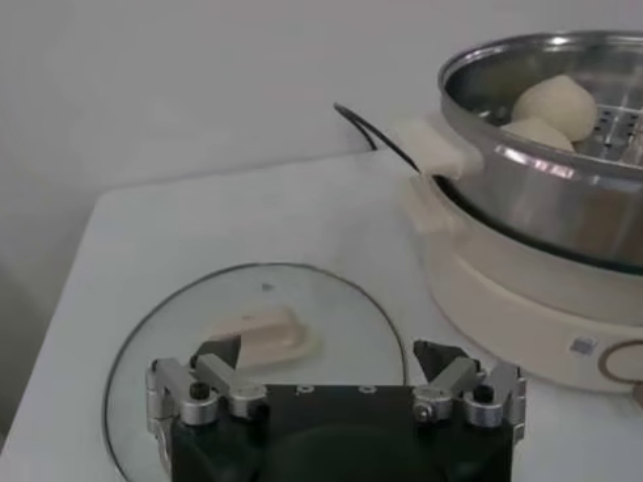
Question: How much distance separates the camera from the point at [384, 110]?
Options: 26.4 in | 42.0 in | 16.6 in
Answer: 26.4 in

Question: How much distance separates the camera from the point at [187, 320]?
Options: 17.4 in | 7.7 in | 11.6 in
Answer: 17.4 in

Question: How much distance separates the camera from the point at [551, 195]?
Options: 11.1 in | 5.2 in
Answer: 11.1 in

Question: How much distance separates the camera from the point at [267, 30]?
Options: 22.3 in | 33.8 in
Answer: 22.3 in

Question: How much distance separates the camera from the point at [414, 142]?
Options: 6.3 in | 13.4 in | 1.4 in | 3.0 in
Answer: 13.4 in

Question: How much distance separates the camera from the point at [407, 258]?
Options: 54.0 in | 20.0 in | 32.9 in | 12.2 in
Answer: 20.0 in

